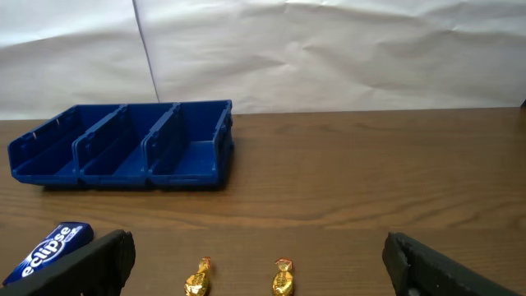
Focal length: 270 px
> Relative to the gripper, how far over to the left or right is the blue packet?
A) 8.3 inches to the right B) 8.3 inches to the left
B
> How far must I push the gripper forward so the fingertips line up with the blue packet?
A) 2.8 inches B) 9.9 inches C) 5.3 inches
C
